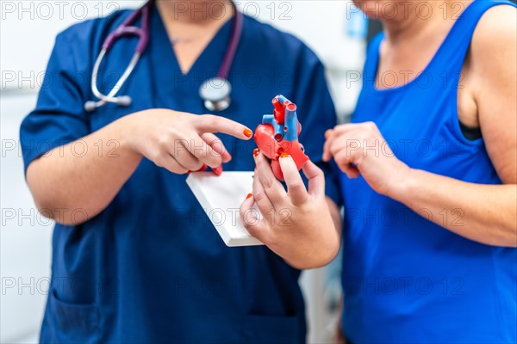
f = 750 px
the stethoscope chest piece, width
Give it in inches. Format: JSON Answer: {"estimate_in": 1.8}
Is the plastic heart model farther from the camera than the stethoscope chest piece, or is it the other way around? Format: JSON Answer: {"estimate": "stethoscope chest piece"}
Actual length of the plastic heart model, please. Give it in inches. Format: JSON Answer: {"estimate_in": 4.2}
